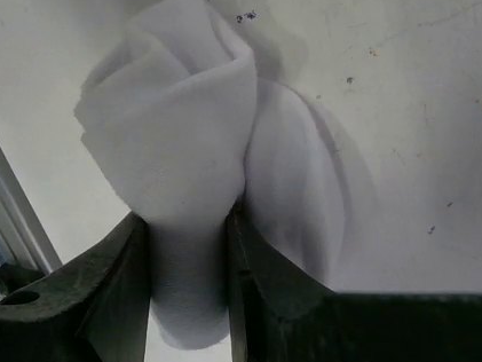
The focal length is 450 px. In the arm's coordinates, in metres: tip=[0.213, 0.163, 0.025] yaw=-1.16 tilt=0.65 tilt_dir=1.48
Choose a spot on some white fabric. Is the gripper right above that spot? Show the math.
White fabric: pixel (190, 133)
Spot straight below the gripper: (220, 185)
Offset right in the image ≈ 0.011 m, after correcting for the viewing angle (in raw pixels, the point is left of the landing spot)
Offset up in the image ≈ 0.041 m
Image right, in the arm's axes = (cos(yaw), sin(yaw)) = (cos(-1.16), sin(-1.16)) = (0.399, -0.917)
Image up, in the arm's axes = (-sin(yaw), cos(yaw)) = (0.917, 0.399)
Move = offset right × image right + offset up × image up = 0.011 × (0.399, -0.917) + 0.041 × (0.917, 0.399) = (0.042, 0.006) m
Target = tip + move = (0.213, 0.163) + (0.042, 0.006) = (0.255, 0.169) m
Distance to move = √(0.042² + 0.006²) = 0.042 m
Lined up (within 0.02 m)? 0.042 ≥ 0.02, so no
